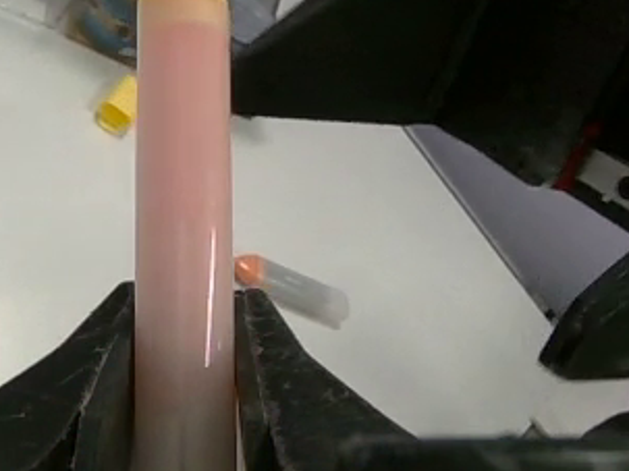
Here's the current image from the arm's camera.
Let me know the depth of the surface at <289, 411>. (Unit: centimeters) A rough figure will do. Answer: 9 centimeters
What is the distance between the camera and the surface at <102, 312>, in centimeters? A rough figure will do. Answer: 12 centimeters
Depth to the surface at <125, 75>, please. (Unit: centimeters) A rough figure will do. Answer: 56 centimeters
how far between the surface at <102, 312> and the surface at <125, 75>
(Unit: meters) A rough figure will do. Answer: 0.47 meters
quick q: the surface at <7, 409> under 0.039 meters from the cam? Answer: no
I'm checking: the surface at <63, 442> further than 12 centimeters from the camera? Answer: no
